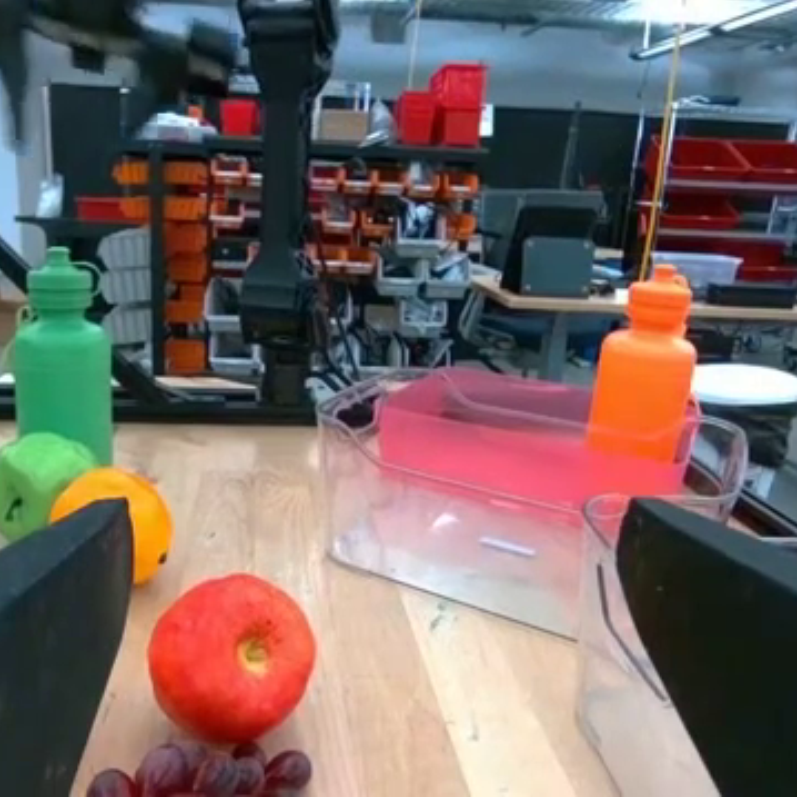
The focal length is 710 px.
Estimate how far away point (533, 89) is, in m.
4.817
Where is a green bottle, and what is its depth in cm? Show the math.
Position in the image: (61, 342)
Opposite edges: (13, 358), (109, 355)
Apparent size = sqrt((109 - 13)^2 + (358 - 355)^2) = 96 px
Physical size ≈ 6.6 cm
Distance = focal length * physical size / apparent size = 710 * 6.6 / 96 = 48.8 cm
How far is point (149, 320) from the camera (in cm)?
292.6
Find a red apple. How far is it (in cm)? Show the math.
Position in the image: (234, 638)
Opposite edges: (170, 719), (290, 599)
Apparent size = sqrt((290 - 170)^2 + (719 - 599)^2) = 170 px
Physical size ≈ 7.0 cm
Distance = focal length * physical size / apparent size = 710 * 7.0 / 170 = 29.2 cm
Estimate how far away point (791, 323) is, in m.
2.450
